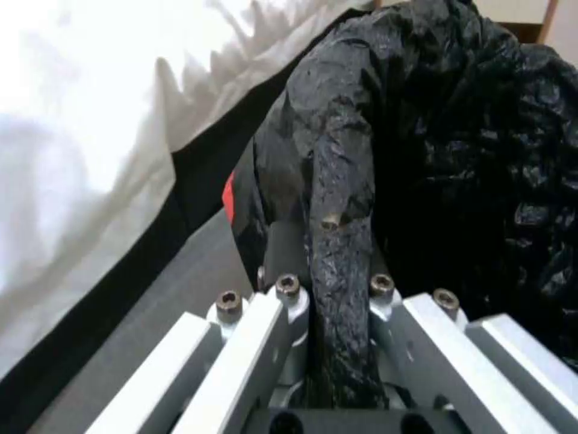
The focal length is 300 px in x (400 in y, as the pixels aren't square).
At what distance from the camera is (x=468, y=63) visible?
0.154 metres

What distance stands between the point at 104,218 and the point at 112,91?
8.4 centimetres

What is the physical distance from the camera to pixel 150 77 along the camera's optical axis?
0.262 metres

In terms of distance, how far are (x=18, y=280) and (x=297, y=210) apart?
0.226m

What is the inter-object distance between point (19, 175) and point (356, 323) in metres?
0.234

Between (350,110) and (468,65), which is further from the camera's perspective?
(468,65)

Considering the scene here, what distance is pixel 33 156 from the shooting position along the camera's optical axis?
20.0cm

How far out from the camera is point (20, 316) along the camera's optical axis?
9.01 inches

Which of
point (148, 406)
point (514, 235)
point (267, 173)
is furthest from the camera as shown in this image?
point (514, 235)

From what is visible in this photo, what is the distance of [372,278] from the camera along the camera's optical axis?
97 mm

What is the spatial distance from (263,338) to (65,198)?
22.5cm

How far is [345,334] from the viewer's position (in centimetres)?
8.9

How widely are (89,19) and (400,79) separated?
0.739 feet

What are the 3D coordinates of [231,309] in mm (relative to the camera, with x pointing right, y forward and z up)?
(-18, 92, -22)

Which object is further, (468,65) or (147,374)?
(468,65)

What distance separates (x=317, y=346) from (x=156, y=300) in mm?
374

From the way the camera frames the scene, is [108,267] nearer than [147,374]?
No

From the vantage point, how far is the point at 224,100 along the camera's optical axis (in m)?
0.394

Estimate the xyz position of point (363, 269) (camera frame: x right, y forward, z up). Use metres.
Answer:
(0.025, 0.095, -0.013)

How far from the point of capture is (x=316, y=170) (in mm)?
109

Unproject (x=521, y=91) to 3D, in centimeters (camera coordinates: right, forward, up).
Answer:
(13.1, 16.2, 5.3)

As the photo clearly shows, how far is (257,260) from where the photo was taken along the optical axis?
6.15 inches

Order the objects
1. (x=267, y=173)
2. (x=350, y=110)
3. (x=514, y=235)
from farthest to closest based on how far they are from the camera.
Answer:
(x=514, y=235)
(x=267, y=173)
(x=350, y=110)
